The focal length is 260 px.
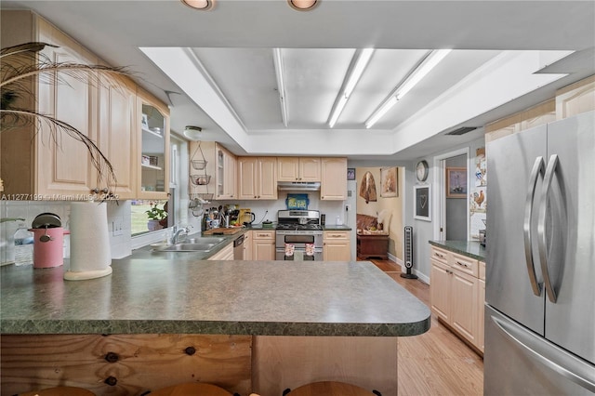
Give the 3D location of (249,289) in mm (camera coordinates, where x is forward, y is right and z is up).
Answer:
(1079, -202, -385)

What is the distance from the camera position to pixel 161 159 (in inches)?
79.7

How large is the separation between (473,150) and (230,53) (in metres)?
3.10

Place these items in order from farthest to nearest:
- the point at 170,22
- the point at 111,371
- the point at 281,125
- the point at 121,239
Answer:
1. the point at 281,125
2. the point at 121,239
3. the point at 170,22
4. the point at 111,371

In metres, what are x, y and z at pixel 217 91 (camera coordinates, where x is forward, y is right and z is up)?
(2.70, -0.85, 1.12)

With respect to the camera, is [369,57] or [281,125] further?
[281,125]

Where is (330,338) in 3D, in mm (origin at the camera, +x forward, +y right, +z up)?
(1017, 131, -559)

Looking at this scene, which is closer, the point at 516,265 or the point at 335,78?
the point at 516,265

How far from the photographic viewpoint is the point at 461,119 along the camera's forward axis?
100 inches

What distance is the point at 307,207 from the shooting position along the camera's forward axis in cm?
492

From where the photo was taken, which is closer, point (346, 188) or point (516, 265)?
point (516, 265)

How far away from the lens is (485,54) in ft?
6.64

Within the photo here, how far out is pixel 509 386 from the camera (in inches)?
58.4

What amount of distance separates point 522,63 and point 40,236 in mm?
3240

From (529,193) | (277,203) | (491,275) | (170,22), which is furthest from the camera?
(277,203)

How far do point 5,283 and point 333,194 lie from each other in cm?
405

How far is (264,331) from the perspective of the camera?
0.80 m

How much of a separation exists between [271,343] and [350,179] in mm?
4548

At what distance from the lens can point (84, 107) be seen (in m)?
1.27

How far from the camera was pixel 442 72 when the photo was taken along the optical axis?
2.31 m

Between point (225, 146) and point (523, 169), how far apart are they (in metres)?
3.38

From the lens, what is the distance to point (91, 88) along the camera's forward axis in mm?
1325

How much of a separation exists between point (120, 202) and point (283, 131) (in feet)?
8.95
